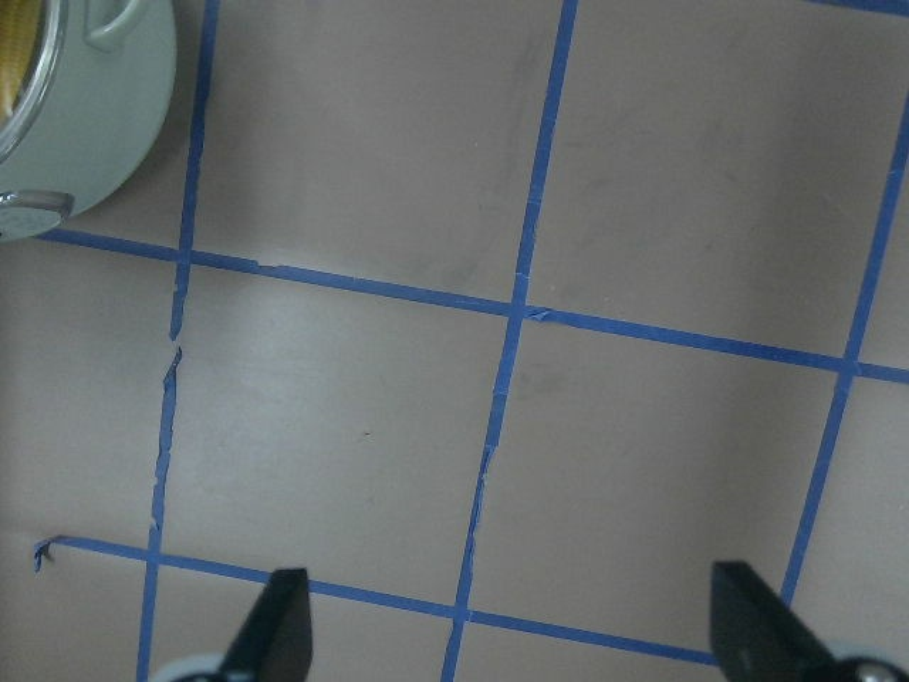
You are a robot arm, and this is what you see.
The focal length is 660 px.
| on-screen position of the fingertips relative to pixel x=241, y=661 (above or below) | Above. |
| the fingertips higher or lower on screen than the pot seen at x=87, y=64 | Lower. |
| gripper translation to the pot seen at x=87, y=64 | Left: 20.9 cm, then up: 18.5 cm, then forward: 20.4 cm. |
